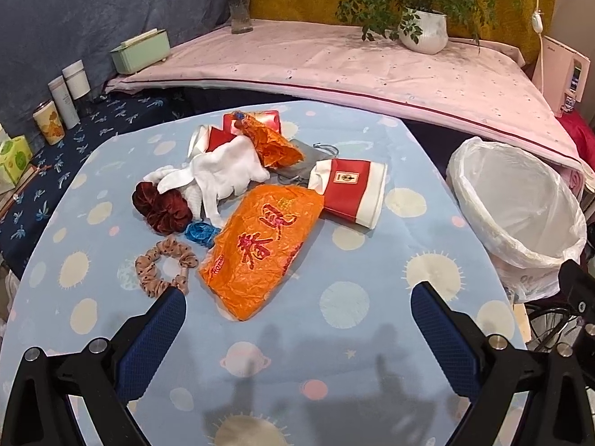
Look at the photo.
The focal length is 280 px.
Distance, the dark red scrunchie at (x=166, y=211) to the tan scrunchie at (x=154, y=285) in centimeters?
Answer:
8.6 cm
Which is further into the scene, the red packet at (x=351, y=187) or the large orange wrapper at (x=263, y=236)?
Answer:
the red packet
Which has the lower depth value, the tan scrunchie at (x=154, y=285) or the dark red scrunchie at (x=166, y=211)?
Answer:
the tan scrunchie
is the red packet at (x=351, y=187) over 20 cm wide
(yes/no)
Answer:
no
